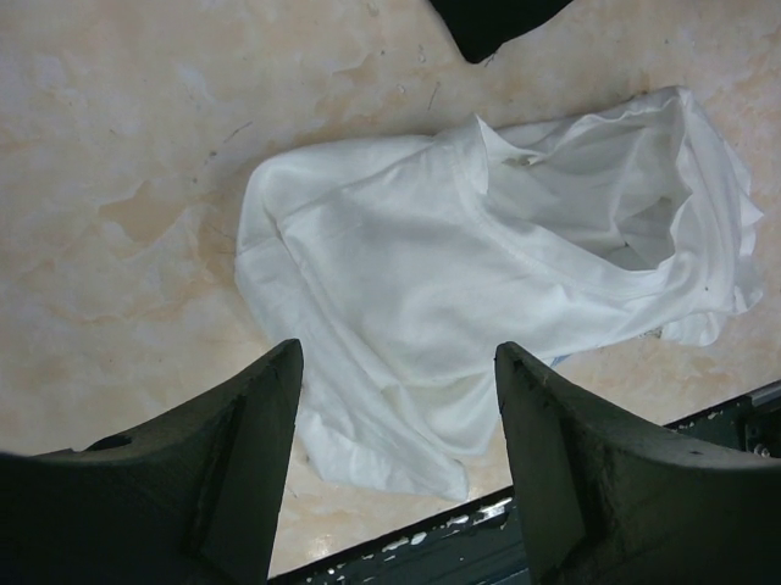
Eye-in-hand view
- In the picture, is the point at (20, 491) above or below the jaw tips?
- below
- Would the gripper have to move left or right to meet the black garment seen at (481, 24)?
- right
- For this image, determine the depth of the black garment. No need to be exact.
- 297 millimeters
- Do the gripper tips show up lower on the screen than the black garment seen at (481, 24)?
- yes
